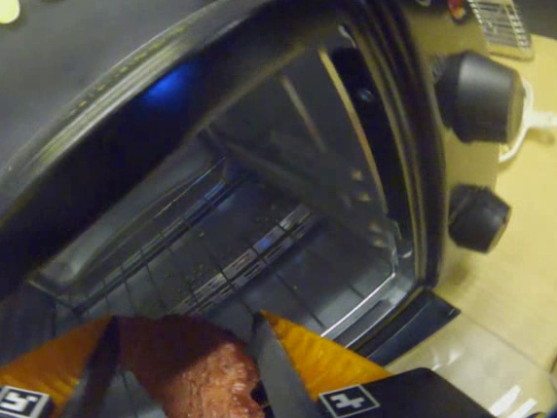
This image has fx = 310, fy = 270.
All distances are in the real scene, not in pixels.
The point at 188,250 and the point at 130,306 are 0.070 meters apart.
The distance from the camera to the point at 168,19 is 0.342 meters.
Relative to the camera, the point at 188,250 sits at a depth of 0.233 meters.
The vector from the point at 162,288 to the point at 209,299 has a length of 0.047 meters.
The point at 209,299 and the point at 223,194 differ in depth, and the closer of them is the point at 209,299.
